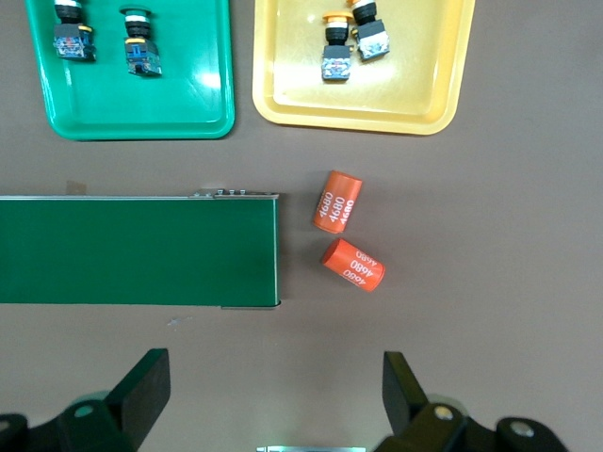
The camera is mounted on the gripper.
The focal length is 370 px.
camera range to pixel column 69, row 301	50.4cm.
line length pixel column 48, row 166 to pixel column 311, row 342	48.0cm.
spatial distance pixel column 73, row 146 to pixel column 16, row 27	16.1cm.
pixel column 311, row 342 compared to pixel column 187, row 214, nearer	Pixel column 187, row 214.
pixel column 16, row 27 distance to camera	48.1cm.
viewer distance to pixel column 73, row 146	51.9cm.
spatial distance pixel column 446, row 107 to pixel column 69, row 301	57.6cm.
